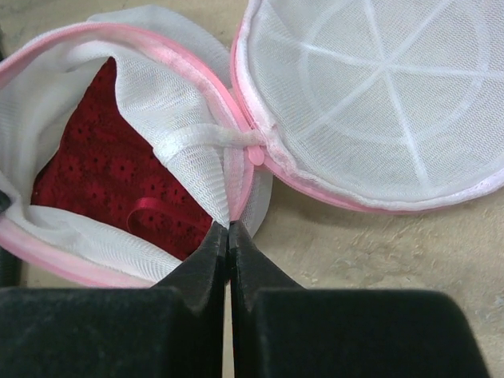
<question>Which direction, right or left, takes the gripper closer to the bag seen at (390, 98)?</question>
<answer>Right.</answer>
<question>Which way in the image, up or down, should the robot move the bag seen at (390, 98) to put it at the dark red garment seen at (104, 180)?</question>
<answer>Down.</answer>
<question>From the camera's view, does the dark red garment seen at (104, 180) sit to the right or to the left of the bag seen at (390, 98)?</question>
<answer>Left.</answer>
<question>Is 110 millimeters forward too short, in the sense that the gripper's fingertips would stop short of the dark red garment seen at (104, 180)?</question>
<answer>No.</answer>
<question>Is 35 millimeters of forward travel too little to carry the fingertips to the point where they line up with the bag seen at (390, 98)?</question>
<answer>Yes.</answer>
